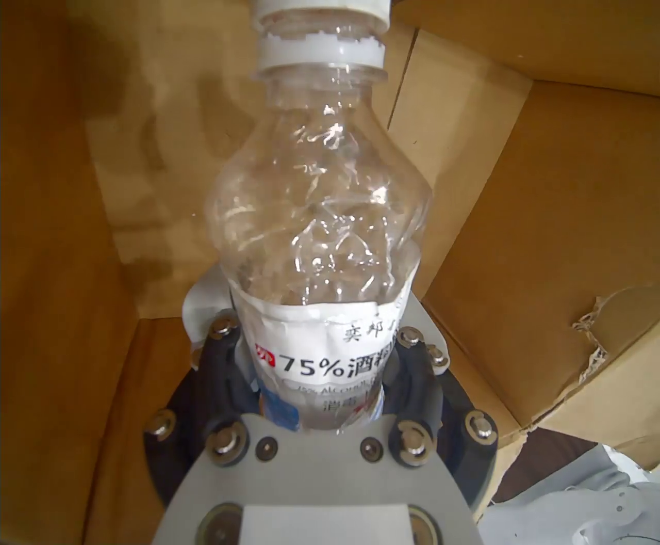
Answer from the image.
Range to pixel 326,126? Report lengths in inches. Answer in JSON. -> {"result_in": 2.7}
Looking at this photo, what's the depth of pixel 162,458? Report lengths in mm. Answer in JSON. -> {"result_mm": 63}
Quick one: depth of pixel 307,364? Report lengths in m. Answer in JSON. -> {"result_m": 0.077}
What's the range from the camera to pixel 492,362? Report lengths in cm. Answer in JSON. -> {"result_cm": 21.0}
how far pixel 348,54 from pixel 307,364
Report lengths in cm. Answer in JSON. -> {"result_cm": 8.7}
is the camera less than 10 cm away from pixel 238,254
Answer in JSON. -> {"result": true}
